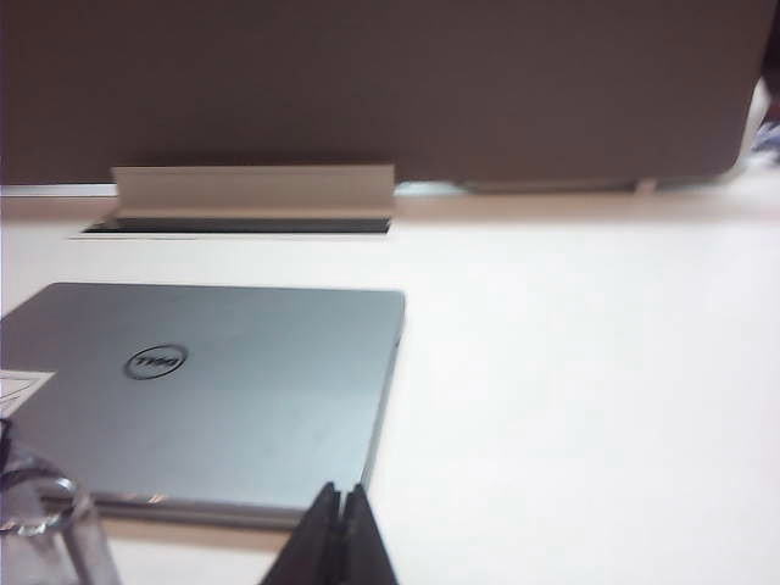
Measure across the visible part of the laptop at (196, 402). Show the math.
Actual span ≈ 22.6 cm
Edge pixels: (31, 398), (384, 407)
Apparent span = √((384 - 31)² + (407 - 398)²) = 353 px
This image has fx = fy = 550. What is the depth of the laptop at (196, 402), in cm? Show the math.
Depth = focal length · actual span / apparent span = 550 · 22.6 / 353 = 35.2 cm
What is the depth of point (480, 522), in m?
0.28
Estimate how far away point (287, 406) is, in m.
0.34
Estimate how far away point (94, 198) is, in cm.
79.2
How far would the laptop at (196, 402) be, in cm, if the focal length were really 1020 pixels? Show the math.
Depth = focal length · actual span / apparent span = 1020 · 22.6 / 353 = 65.3 cm
